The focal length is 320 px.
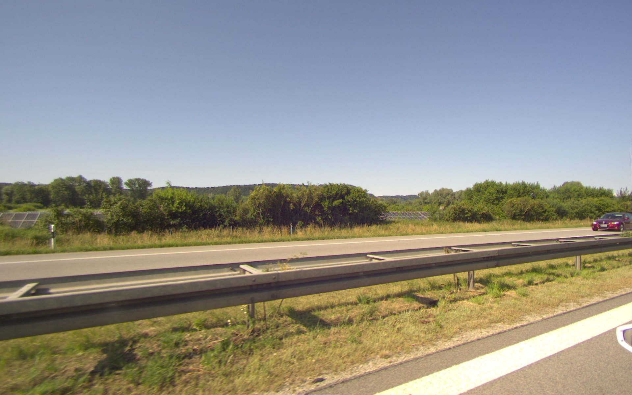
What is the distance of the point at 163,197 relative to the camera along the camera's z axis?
78.2ft

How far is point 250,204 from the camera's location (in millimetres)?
26814

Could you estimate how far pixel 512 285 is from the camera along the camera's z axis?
5544 mm

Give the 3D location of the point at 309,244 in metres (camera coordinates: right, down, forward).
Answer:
(-0.36, 1.75, 13.35)

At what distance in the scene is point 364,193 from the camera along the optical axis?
31068mm

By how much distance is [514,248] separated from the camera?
19.1 ft

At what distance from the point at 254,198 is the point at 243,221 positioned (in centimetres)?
216

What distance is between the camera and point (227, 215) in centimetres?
2606

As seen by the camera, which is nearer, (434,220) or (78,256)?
(78,256)

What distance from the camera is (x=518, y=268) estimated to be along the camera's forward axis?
286 inches

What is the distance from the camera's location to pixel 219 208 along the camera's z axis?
85.8ft

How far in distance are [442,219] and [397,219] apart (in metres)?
5.26

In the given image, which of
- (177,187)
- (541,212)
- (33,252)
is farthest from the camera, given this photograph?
(541,212)

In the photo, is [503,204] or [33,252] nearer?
[33,252]

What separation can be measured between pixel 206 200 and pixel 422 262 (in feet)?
77.4

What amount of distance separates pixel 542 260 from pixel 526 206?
45.9m

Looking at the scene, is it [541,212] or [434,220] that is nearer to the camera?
[434,220]

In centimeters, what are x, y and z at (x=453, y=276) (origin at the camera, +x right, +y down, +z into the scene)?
(263, 144, 632)

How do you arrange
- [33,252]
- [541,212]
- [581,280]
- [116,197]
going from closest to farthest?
1. [581,280]
2. [33,252]
3. [116,197]
4. [541,212]

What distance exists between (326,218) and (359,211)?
3657 millimetres

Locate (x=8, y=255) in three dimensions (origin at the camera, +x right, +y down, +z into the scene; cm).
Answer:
(-972, 167, 1014)

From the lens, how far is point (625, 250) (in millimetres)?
9889

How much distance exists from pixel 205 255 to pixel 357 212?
22862 mm
